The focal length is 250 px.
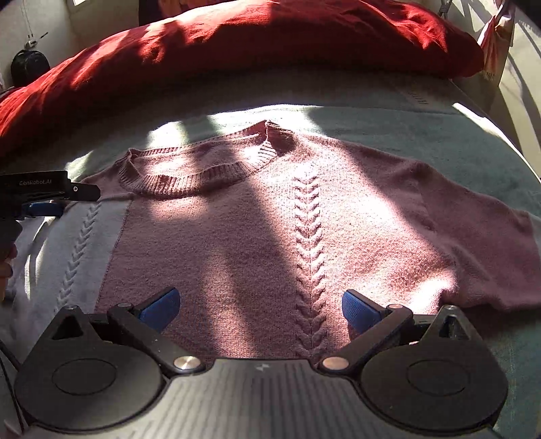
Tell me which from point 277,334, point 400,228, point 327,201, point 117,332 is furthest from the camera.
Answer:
point 327,201

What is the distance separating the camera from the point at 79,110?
401 mm

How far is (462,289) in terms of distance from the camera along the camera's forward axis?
0.144m

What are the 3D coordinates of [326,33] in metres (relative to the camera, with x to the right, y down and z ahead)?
(0.121, -0.373, 0.352)

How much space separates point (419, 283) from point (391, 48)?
1.606 feet

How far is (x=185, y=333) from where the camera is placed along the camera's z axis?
158 mm

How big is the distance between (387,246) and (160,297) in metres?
0.161

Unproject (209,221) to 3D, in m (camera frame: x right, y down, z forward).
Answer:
(-0.045, -0.010, 0.214)

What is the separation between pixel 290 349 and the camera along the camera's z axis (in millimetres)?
147

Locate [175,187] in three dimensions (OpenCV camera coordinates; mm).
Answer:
(-87, -46, 243)

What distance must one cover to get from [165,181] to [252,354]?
7.44 inches

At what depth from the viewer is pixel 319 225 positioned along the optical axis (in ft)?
0.654

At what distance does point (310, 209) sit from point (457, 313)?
0.151m

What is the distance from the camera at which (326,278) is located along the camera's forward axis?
17.3cm

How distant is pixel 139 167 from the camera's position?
284 millimetres

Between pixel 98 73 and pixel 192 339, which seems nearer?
pixel 192 339

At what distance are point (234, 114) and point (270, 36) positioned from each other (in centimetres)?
19.6

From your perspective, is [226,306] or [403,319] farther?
[226,306]

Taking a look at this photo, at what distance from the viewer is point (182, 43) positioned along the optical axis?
1.175 ft

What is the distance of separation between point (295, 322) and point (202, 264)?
8.2cm

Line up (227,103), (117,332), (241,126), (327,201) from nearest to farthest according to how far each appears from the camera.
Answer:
(117,332) < (327,201) < (241,126) < (227,103)

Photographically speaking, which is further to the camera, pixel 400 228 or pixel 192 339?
pixel 400 228

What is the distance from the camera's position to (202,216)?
220 mm
